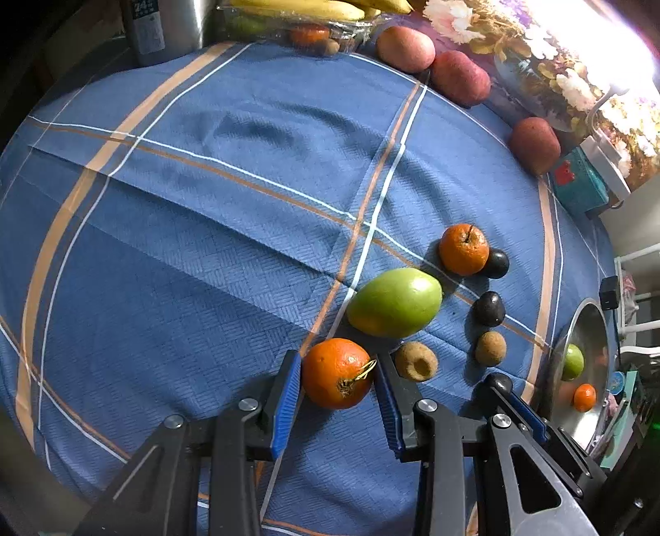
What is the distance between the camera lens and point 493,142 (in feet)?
0.742

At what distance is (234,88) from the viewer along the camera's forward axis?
160 millimetres

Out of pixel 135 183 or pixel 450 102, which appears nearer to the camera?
pixel 135 183

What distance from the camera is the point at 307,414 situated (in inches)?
5.37

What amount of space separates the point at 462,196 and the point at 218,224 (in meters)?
0.191

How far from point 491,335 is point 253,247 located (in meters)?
0.175

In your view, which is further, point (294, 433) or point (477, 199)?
point (477, 199)

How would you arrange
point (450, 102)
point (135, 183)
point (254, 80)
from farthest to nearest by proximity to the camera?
point (450, 102), point (254, 80), point (135, 183)

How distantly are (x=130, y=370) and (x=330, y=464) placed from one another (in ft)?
0.455

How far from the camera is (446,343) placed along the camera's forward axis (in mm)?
165

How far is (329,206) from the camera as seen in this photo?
0.524ft

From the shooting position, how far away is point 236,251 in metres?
0.141

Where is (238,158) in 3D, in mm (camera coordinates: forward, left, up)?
(151, 67, 92)

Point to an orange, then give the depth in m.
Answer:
(337, 373), 0.108 m

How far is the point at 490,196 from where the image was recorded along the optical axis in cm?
20.0

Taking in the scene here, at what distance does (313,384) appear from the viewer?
0.361ft

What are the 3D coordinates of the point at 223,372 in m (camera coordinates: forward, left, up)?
(0.129, 0.063, -0.047)

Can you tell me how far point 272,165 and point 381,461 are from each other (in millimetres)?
214
